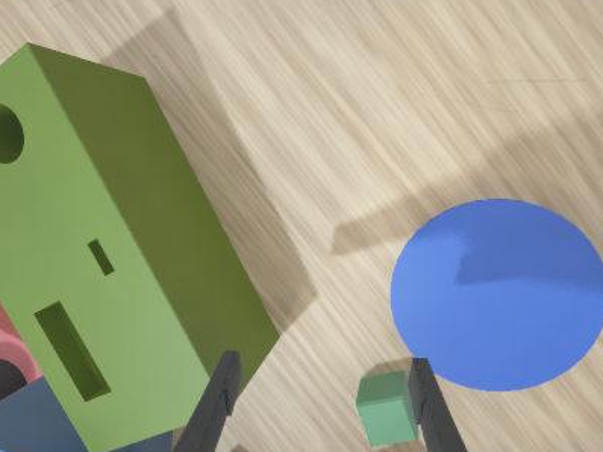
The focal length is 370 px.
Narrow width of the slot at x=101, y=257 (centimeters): 0.6
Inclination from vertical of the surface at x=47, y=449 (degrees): 0
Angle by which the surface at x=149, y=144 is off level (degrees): 90
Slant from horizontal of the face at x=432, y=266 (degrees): 0
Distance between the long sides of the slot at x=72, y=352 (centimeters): 1.7
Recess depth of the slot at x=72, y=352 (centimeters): 1.0
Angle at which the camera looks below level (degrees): 71
